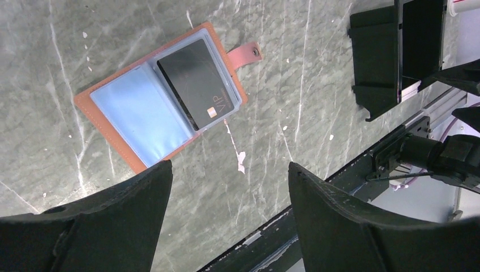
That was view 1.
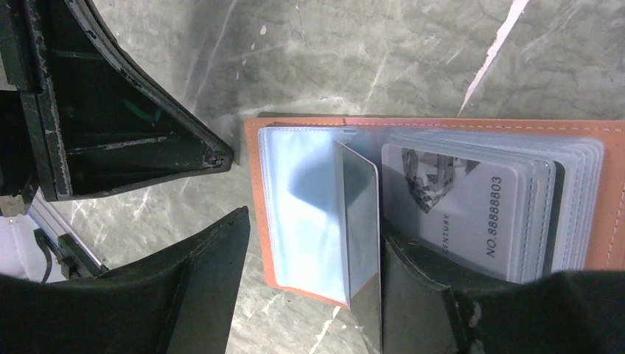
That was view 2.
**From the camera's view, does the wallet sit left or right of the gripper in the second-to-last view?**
left

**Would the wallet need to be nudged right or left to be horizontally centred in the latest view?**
left

